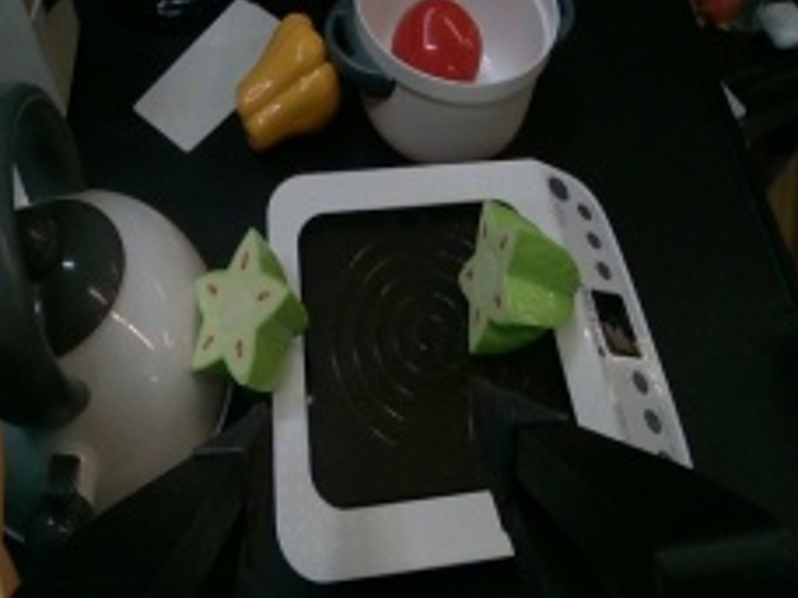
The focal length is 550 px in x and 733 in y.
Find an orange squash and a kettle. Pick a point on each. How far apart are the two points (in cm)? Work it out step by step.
Orange squash: pixel (292, 85), depth ≈ 31.2 cm
Kettle: pixel (54, 267), depth ≈ 19.8 cm
Gap across the image ≈ 11.4 cm
Depth gap = 31.2 − 19.8 = 11.4 cm
Straight-line distance = √(gap across the image² + depth gap²) = √(11.4² + 11.4²) = 16.1 cm
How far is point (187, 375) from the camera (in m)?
0.22
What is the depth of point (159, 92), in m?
0.35
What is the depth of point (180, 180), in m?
0.32
